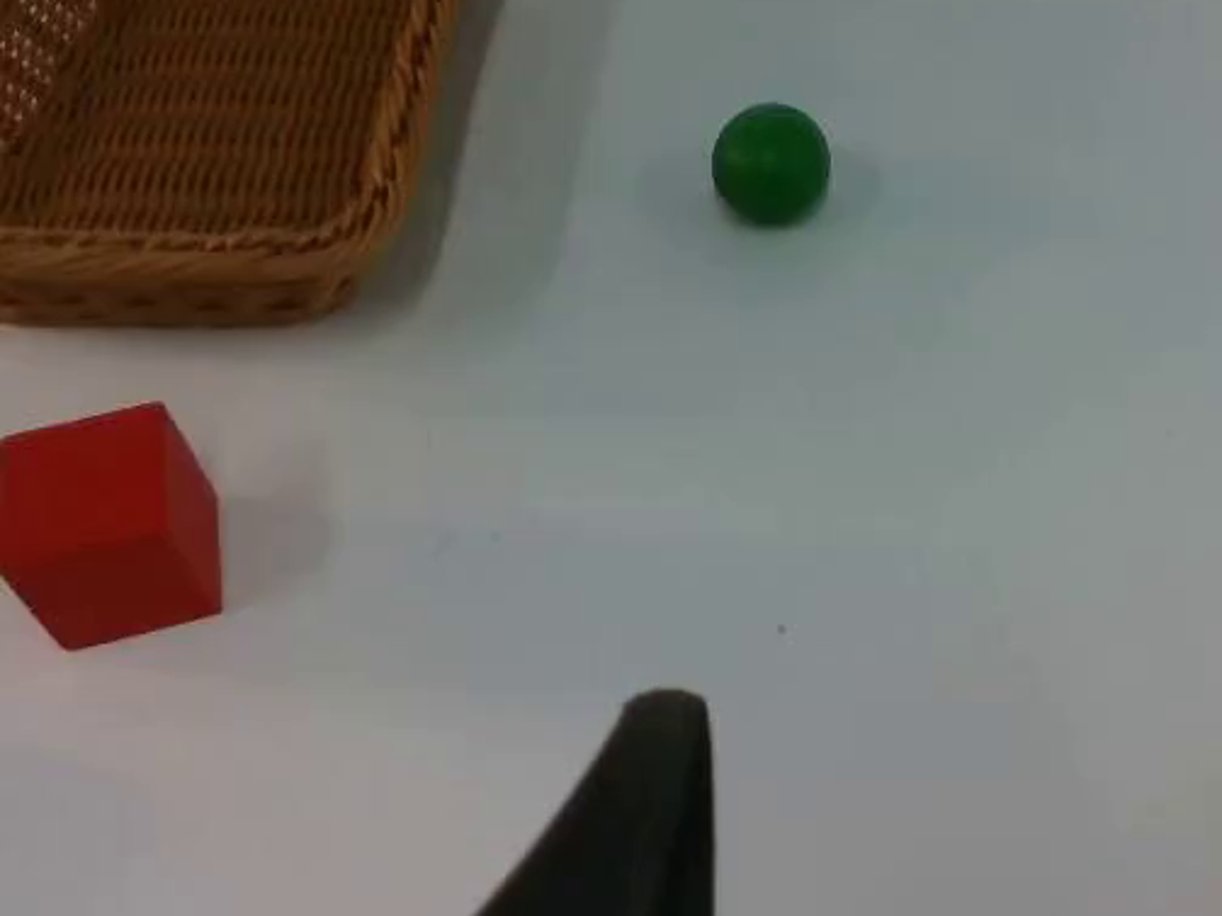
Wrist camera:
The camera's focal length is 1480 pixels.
1. If the green ball were turned to face away from the red cube seen at (110, 552), which way would it face in the image, right or left?
right
2. If a tool sweeps the red cube seen at (110, 552) leftward in the camera image, does the red cube seen at (110, 552) get closer to the green ball?
no
